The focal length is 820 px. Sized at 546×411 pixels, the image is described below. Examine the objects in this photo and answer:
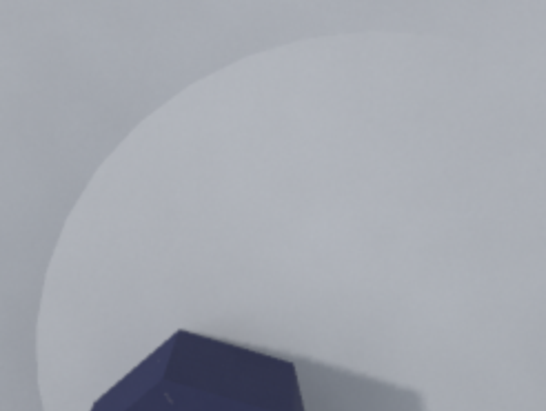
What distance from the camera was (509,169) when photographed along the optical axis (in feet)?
0.466

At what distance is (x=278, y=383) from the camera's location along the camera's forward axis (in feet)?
0.466

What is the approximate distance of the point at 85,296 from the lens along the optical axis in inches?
5.90

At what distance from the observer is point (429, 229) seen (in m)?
0.145

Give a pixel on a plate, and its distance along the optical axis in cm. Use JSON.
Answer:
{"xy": [345, 181], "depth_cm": 14.3}

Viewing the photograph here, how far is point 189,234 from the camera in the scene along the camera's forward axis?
14.6 cm
